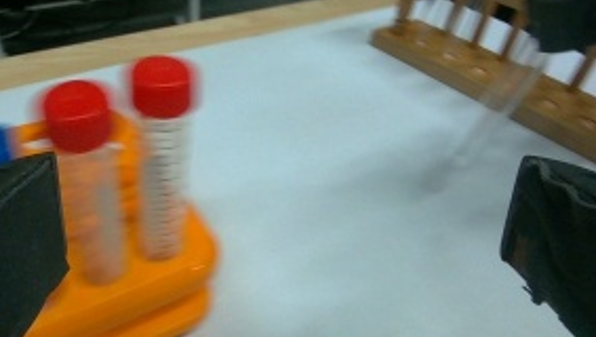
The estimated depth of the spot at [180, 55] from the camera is 0.394 m.
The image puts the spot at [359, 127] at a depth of 0.343 m.
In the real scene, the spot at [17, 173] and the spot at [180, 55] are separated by 0.344 m, point to point.
